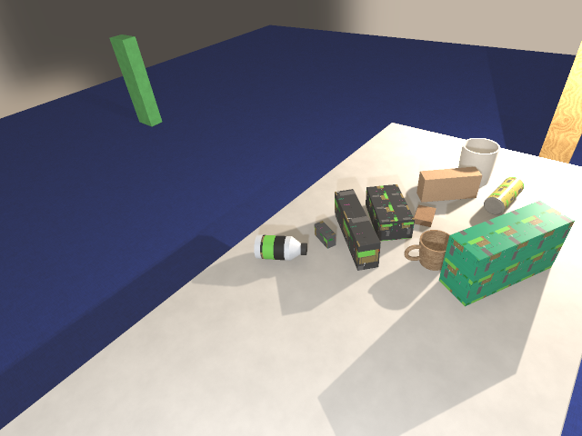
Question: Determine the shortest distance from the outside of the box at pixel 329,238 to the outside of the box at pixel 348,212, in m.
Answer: 0.028

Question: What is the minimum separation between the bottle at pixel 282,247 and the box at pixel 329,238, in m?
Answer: 0.050

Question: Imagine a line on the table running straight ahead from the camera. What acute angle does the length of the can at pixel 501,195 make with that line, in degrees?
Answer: 50

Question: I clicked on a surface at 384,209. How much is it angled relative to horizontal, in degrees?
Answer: 0

